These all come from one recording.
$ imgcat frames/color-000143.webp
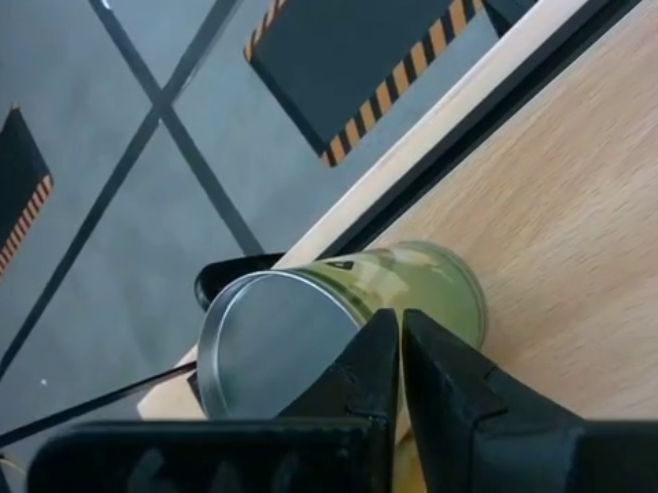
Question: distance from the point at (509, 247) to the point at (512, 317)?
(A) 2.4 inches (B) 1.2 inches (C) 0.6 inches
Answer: (B) 1.2 inches

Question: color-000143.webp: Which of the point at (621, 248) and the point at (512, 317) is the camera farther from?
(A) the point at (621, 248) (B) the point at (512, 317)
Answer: (B) the point at (512, 317)

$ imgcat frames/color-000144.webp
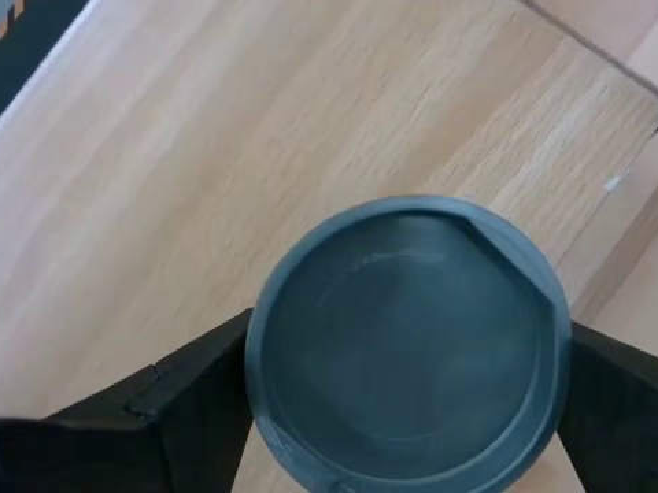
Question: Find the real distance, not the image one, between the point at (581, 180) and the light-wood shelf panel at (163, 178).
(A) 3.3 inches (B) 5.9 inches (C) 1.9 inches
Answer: (B) 5.9 inches

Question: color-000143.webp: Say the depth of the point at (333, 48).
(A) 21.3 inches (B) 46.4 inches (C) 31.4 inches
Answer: (B) 46.4 inches

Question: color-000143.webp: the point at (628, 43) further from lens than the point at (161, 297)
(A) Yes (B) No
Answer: (B) No

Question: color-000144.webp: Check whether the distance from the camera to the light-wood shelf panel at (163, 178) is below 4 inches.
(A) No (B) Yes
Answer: (A) No

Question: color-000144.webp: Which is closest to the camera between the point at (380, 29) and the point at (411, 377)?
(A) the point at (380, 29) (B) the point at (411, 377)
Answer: (B) the point at (411, 377)

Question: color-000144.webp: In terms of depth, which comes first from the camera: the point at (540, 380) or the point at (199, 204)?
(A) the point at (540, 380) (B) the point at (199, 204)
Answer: (A) the point at (540, 380)

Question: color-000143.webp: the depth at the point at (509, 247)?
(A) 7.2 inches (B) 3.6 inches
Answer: (A) 7.2 inches

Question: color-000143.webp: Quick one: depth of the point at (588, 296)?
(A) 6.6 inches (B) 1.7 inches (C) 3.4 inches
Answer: (A) 6.6 inches

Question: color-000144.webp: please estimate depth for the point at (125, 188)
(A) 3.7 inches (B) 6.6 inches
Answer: (B) 6.6 inches

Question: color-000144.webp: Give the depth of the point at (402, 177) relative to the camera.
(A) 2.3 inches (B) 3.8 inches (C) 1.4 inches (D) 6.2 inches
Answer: (D) 6.2 inches

